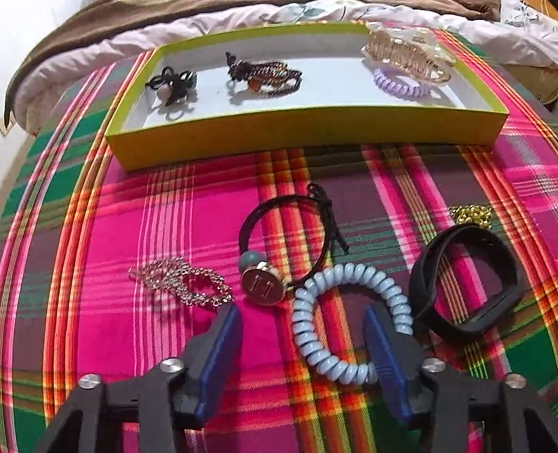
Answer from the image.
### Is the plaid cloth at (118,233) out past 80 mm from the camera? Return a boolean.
true

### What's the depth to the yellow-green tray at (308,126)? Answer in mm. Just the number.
164

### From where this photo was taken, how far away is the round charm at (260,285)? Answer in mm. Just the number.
123

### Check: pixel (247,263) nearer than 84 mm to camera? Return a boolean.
false

